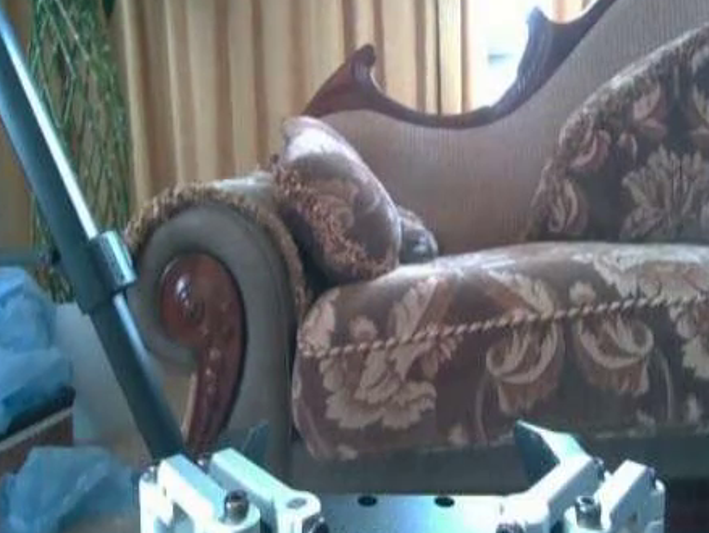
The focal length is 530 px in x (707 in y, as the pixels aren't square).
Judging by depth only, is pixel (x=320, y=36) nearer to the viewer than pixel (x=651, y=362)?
No
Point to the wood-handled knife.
Not found
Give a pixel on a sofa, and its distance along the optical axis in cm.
(x=572, y=320), 89.0 cm
